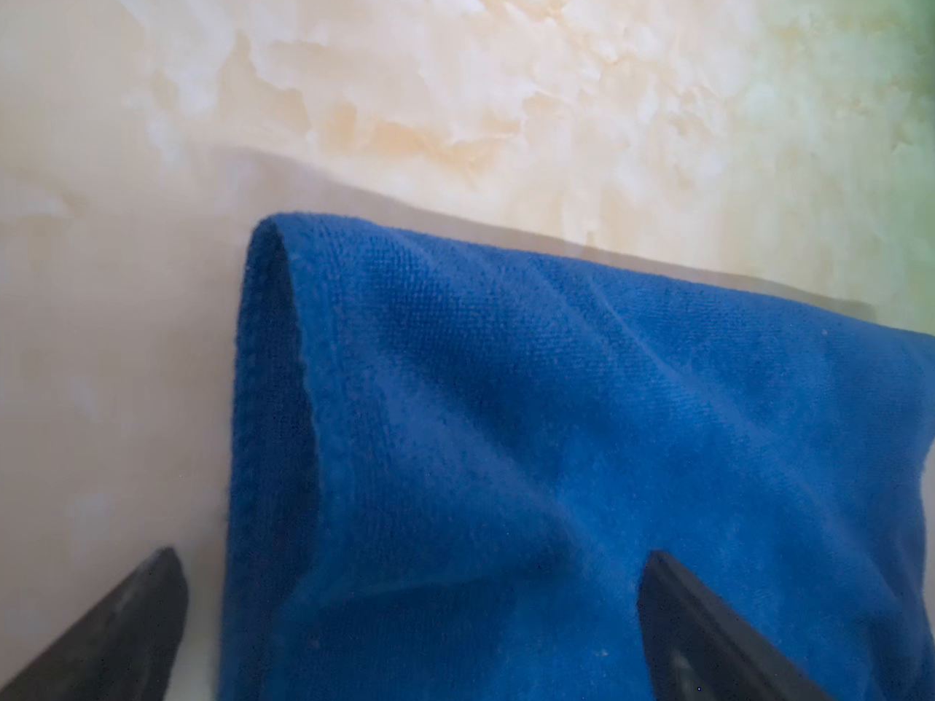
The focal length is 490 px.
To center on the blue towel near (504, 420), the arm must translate right.
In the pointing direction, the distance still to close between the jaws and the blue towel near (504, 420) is three centimetres.
